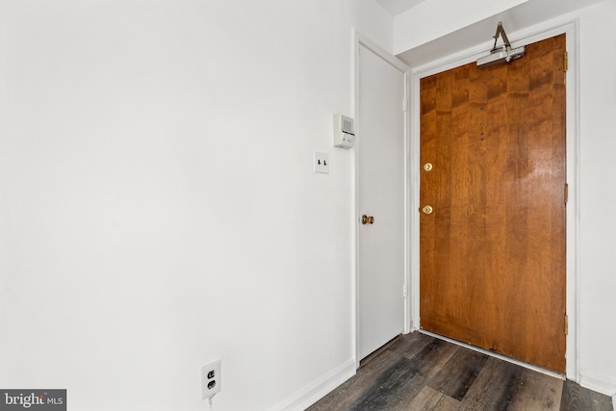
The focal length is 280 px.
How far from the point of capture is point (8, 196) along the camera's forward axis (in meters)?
0.81

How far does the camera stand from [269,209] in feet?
4.58

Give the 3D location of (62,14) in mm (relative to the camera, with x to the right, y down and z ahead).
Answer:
(-777, -602, 884)

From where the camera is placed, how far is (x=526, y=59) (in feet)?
6.26

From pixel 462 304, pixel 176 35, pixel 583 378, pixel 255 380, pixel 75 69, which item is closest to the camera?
pixel 75 69

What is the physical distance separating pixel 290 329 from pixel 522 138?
1.97m

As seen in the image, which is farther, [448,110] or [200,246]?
[448,110]

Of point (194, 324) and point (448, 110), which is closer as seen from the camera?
point (194, 324)

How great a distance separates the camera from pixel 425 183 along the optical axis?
2396mm

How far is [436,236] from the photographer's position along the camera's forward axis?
7.68ft

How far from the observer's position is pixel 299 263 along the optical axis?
1.54 meters

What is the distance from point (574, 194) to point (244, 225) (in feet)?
6.53

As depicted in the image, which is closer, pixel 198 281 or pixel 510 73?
pixel 198 281

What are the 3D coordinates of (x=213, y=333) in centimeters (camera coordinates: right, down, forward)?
(-41, 55, 120)

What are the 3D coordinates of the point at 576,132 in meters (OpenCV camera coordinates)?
(1.64, -0.45, 1.72)

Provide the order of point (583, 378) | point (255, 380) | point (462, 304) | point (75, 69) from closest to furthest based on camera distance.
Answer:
point (75, 69), point (255, 380), point (583, 378), point (462, 304)

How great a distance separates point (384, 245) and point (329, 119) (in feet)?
3.53

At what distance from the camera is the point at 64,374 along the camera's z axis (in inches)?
35.2

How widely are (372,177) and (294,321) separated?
115cm

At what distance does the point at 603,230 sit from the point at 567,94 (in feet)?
2.81

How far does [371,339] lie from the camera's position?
2062 millimetres

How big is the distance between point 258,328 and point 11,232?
3.19ft

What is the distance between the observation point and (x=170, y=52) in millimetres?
1085
